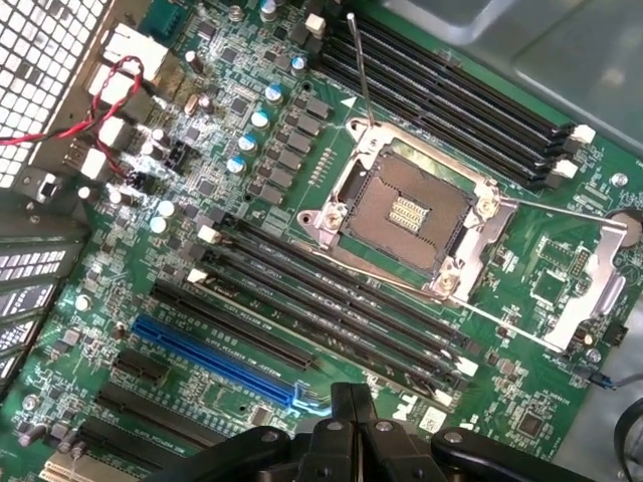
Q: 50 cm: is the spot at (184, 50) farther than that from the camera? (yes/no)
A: no
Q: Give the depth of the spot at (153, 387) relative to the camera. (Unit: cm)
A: Its depth is about 21.1 cm.
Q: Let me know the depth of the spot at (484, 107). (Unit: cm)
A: I'd estimate 21.2 cm.
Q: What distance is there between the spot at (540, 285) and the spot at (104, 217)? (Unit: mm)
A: The distance is about 241 mm.
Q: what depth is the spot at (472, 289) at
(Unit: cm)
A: 21.4 cm or so.
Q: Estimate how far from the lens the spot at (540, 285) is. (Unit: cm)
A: The spot at (540, 285) sits about 22.3 cm away.
